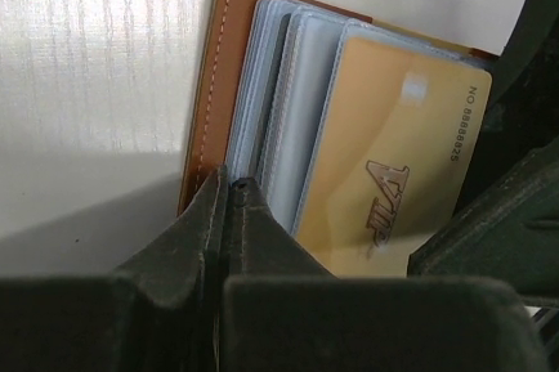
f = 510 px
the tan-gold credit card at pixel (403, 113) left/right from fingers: 0.052 m to the right
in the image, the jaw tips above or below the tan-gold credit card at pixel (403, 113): below
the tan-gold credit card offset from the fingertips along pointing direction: 0.023 m
